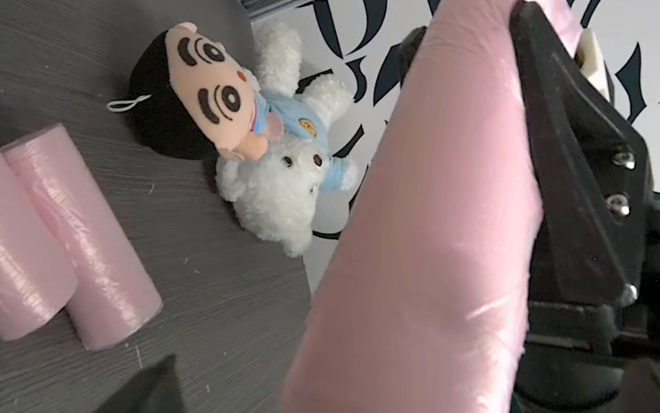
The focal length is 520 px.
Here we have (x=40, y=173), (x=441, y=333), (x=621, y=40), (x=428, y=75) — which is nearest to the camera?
(x=441, y=333)

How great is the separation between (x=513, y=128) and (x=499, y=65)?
0.016 m

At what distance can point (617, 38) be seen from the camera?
2.374ft

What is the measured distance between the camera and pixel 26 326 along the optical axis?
321 millimetres

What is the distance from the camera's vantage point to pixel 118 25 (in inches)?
20.29

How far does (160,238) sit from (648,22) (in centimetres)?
72.7

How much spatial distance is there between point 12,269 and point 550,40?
0.297 m

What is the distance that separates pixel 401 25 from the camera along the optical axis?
33.83 inches

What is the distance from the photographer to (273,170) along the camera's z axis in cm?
61.5

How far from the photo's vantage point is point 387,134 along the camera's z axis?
12.6cm

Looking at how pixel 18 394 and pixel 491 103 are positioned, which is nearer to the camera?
pixel 491 103

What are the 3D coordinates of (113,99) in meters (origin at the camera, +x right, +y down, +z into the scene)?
(-0.192, -0.095, 0.485)

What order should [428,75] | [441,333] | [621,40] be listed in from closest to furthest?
1. [441,333]
2. [428,75]
3. [621,40]

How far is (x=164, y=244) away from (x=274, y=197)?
5.73 inches

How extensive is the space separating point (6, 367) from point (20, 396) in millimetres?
19

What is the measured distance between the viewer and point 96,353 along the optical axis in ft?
1.355

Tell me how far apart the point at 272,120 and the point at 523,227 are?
1.664 feet

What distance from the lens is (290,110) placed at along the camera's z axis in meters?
0.699

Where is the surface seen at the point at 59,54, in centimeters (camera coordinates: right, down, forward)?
(-21.6, -11.9, 43.4)

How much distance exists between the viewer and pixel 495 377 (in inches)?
4.18

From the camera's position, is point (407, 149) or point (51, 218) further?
point (51, 218)

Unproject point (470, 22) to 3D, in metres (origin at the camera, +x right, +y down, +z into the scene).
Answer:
(0.038, -0.046, 0.130)

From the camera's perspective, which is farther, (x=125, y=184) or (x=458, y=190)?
(x=125, y=184)
